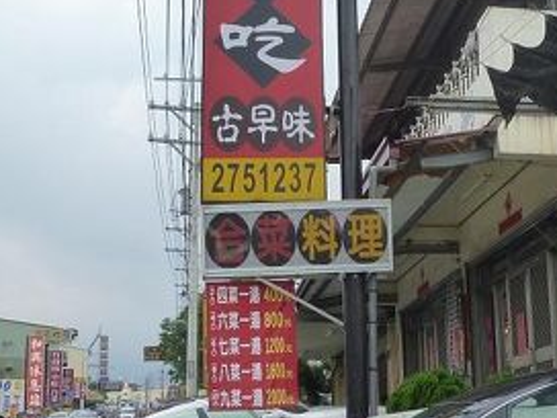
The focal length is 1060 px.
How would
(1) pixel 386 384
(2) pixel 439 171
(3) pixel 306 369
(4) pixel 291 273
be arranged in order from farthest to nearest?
1. (3) pixel 306 369
2. (1) pixel 386 384
3. (2) pixel 439 171
4. (4) pixel 291 273

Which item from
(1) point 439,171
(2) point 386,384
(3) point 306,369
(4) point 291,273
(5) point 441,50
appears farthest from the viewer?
(3) point 306,369

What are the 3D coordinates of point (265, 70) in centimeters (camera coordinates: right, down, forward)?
(-11, -120, 928)

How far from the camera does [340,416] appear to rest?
45.8 feet

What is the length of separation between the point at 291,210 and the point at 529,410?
110 inches

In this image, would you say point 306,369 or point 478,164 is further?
point 306,369

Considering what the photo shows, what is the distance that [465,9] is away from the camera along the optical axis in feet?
53.0

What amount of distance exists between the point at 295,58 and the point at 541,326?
6.94 meters

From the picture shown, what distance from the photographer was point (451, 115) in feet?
43.2

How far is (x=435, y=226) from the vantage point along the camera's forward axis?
17745 mm

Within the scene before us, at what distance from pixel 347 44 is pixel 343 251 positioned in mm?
1874

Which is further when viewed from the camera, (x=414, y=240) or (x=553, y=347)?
(x=414, y=240)

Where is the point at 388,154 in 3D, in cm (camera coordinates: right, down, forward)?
(124, -61, 1194)

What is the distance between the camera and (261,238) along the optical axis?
333 inches

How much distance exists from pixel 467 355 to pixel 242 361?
6778 mm

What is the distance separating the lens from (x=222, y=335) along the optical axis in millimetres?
12270

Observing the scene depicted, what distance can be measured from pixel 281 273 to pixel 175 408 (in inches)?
223

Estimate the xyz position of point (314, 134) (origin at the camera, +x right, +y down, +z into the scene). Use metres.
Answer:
(0.31, -0.64, 9.17)

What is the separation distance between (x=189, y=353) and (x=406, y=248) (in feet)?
59.5

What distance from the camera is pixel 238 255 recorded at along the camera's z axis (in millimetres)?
8397

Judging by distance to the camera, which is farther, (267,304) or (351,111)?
(267,304)

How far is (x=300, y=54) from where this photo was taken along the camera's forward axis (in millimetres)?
9307

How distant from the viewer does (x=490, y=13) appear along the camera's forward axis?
11.9 metres
